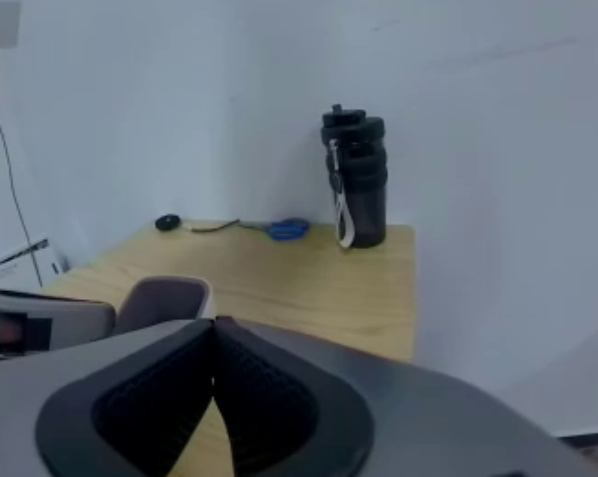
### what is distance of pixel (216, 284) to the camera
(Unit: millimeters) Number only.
391

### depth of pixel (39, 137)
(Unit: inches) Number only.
27.1

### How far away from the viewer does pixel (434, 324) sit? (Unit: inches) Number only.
21.0

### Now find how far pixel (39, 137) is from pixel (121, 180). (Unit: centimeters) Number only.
53.3

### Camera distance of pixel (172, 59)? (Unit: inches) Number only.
16.3

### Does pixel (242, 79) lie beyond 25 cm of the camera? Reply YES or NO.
YES

